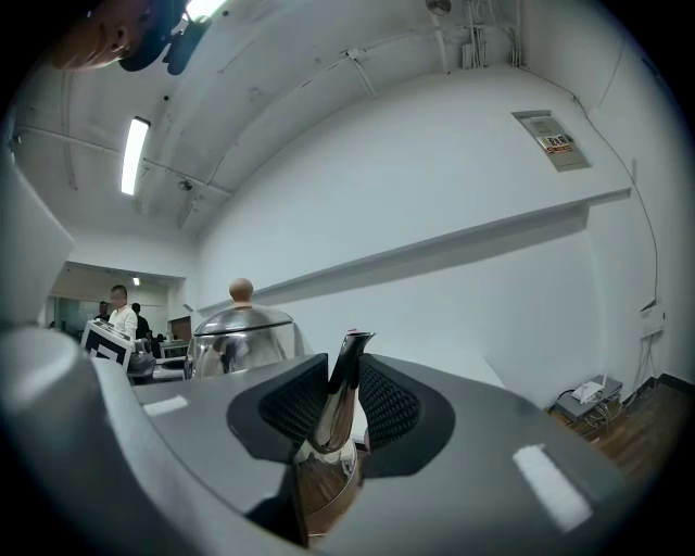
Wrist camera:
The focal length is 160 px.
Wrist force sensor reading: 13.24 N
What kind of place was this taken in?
An indoor room with white walls
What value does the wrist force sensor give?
The wrist force sensor reads 13.24 N.
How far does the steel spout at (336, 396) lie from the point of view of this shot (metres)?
Roughly 0.098 meters from the viewpoint.
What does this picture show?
It shows a gripper's black fingers holding a shiny metal spout, with a lidded metal pot nearby and people in the background.
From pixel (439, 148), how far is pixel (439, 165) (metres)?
Best guess: 0.150 meters.
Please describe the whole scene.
A gripper with black textured fingers is closed around a shiny metal spout, and a shiny metal pot with a wooden knob on its lid is behind it to the left. The room has white walls, a lit tube light on the ceiling and a metal panel on the wall. People are in the background on the left, and part of someone's head is at the top left.
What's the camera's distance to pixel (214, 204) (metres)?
Looks like 2.158 meters.
